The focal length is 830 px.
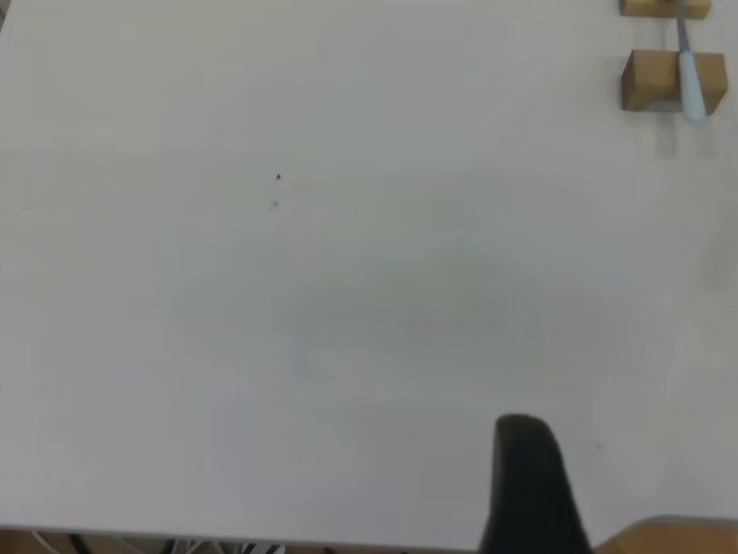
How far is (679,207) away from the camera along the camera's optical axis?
0.543 m

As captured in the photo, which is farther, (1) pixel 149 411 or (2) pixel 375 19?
(2) pixel 375 19

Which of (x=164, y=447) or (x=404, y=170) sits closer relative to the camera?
(x=164, y=447)

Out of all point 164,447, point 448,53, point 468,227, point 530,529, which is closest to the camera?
point 530,529

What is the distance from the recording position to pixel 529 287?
1.709 ft

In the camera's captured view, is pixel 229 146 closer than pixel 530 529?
No

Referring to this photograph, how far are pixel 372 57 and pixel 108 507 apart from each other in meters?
0.353

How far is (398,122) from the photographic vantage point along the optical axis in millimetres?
580

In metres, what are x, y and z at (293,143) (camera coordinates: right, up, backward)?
(-0.052, 0.092, -0.575)

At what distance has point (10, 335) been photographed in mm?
517

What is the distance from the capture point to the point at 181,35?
2.033 ft

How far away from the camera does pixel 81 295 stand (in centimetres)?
52.8

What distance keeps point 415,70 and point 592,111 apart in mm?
129

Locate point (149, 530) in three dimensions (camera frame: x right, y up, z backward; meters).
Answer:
(-0.122, -0.142, -0.466)

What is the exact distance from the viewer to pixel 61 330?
517 millimetres

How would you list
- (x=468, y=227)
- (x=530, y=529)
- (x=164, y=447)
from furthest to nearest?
(x=468, y=227)
(x=164, y=447)
(x=530, y=529)

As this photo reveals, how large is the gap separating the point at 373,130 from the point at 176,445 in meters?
0.249

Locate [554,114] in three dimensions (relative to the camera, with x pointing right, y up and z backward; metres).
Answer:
(0.130, 0.114, -0.580)

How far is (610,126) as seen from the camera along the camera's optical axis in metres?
0.574

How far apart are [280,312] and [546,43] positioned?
0.282 meters

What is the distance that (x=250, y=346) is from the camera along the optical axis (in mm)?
509

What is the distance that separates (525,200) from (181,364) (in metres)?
0.245

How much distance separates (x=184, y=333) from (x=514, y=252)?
0.704ft
